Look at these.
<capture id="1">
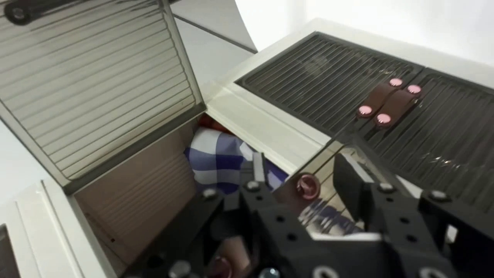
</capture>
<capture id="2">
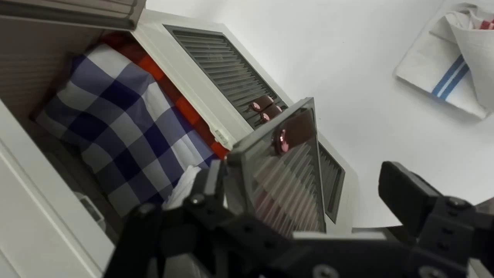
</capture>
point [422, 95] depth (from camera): 54.1 cm.
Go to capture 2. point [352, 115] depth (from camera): 60.4 cm.
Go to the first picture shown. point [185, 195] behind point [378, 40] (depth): 7.0 cm.
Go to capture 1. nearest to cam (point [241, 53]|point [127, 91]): Point [127, 91].
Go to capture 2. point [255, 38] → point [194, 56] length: 24.6 cm.
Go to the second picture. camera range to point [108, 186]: 47.6 cm.
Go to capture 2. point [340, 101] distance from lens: 60.7 cm.
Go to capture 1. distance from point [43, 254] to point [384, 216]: 31.2 cm.
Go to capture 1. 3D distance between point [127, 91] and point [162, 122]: 6.2 cm.
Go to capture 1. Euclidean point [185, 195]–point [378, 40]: 43.5 cm.
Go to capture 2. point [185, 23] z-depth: 50.9 cm.
